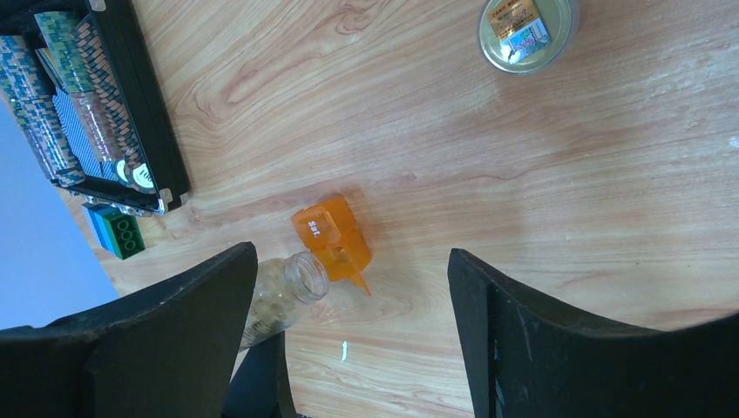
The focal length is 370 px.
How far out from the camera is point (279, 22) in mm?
242

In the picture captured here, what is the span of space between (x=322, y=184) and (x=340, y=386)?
0.742 feet

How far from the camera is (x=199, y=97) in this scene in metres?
0.321

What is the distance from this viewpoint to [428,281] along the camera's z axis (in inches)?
10.25

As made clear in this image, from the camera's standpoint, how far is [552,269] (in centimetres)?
20.7

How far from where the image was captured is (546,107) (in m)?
0.176

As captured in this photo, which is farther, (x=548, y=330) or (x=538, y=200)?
(x=538, y=200)

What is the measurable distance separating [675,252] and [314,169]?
0.217 meters

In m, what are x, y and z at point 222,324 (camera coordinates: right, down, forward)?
(-0.044, 0.036, 0.116)

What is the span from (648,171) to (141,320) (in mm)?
197

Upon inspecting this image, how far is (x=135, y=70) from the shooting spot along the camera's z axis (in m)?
0.326

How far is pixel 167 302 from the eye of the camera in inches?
3.43

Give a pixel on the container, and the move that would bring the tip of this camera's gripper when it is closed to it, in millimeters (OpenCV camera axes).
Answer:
(331, 235), offset (-18, 2, 113)

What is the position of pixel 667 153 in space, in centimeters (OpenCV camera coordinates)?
(12.9, -2.3, 15.8)

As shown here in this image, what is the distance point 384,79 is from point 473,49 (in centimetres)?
5.4

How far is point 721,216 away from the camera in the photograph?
0.513 ft

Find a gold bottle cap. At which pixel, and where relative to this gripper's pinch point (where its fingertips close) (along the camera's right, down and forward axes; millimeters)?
(527, 30), offset (74, -92, 6)

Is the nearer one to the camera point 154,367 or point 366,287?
point 154,367

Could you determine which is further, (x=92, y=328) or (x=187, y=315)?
(x=187, y=315)
